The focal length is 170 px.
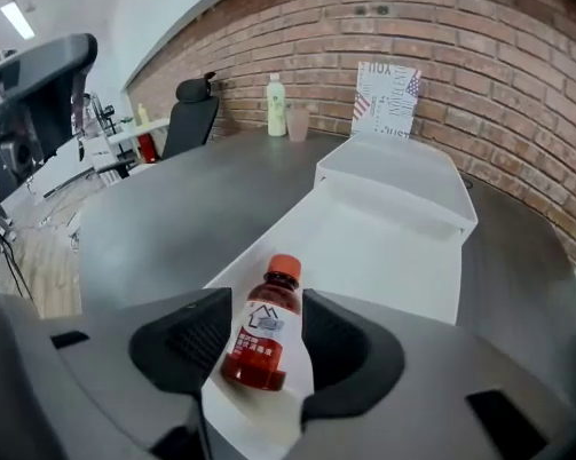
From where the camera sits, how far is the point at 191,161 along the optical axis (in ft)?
1.456

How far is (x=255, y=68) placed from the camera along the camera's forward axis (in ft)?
1.994

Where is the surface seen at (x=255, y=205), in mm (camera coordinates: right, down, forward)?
(-57, -43, 303)

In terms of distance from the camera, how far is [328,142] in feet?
1.809

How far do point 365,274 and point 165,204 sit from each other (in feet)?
1.201

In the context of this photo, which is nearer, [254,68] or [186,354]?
[186,354]

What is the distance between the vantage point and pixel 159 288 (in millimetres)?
182

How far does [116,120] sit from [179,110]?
3387mm

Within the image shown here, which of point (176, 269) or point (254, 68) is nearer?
point (176, 269)

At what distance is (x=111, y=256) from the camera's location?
20.1 centimetres

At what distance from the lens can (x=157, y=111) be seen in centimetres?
154.2

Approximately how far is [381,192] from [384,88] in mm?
411

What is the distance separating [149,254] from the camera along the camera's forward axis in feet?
0.707

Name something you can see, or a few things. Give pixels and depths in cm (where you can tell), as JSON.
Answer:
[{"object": "white box", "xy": [391, 216], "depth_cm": 20.2}, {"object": "small bottle", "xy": [262, 328]}]

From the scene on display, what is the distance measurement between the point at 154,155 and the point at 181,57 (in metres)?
1.974

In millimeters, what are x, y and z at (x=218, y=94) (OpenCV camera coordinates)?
(-428, -848, 841)

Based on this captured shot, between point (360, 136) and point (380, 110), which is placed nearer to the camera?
point (360, 136)

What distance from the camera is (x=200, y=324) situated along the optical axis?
6.7 cm
